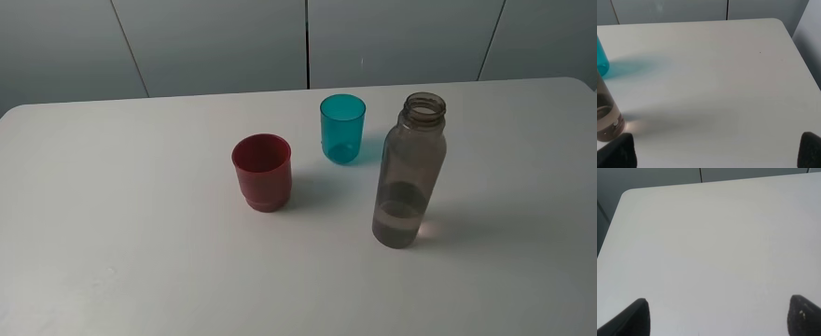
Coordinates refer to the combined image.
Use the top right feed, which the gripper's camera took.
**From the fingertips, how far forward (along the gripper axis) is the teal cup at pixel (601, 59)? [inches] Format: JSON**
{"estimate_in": 14.9}

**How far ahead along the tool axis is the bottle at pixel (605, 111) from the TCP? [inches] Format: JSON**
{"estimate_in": 8.0}

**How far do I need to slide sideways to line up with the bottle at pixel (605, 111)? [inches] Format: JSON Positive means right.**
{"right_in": -6.3}

